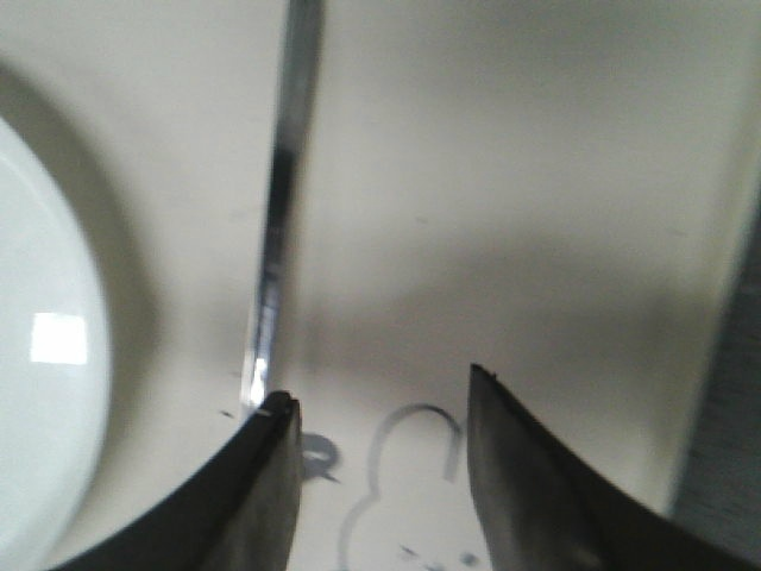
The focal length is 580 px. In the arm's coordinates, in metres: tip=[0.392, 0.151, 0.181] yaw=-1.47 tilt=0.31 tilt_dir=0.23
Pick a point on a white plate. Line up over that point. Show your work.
White plate: at (54, 332)
Spot straight below the gripper: (398, 368)
Error right in the picture ≈ -0.099 m
Error up in the picture ≈ 0.014 m
Picture right, in the arm's axes = (cos(yaw), sin(yaw)) = (cos(-1.47), sin(-1.47)) = (0.101, -0.995)
Picture up, in the arm's axes = (-sin(yaw), cos(yaw)) = (0.995, 0.101)
Move = error right * picture right + error up * picture up = -0.099 * (0.101, -0.995) + 0.014 * (0.995, 0.101) = (0.004, 0.100) m
Goal = tip + move = (0.392, 0.151) + (0.004, 0.100) = (0.396, 0.251) m
Distance to move = sqrt(0.004^2 + 0.100^2) = 0.100 m
Lined up to begin with (within 0.02 m)? 0.100 >= 0.02, so no
